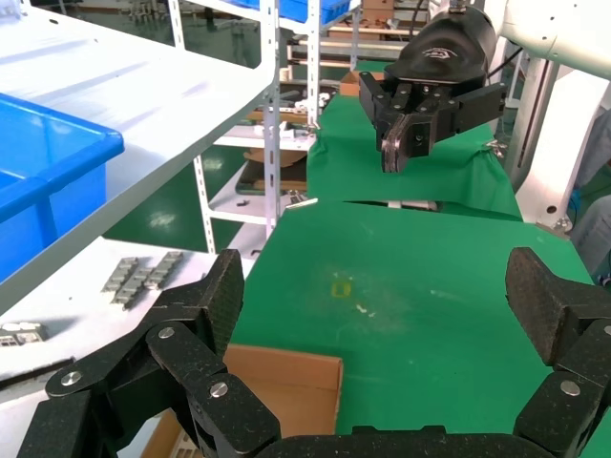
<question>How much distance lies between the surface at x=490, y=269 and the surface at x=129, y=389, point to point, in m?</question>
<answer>Around 0.723 m.</answer>
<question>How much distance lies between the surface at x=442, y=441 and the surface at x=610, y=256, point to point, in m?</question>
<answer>Around 2.531 m.</answer>
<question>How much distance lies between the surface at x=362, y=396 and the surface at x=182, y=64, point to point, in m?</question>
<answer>Around 0.606 m.</answer>
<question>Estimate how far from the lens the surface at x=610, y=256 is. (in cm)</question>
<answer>Around 203.7 cm.</answer>
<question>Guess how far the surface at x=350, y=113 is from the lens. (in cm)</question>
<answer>Around 147.9 cm.</answer>
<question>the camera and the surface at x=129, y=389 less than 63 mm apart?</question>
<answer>No.</answer>
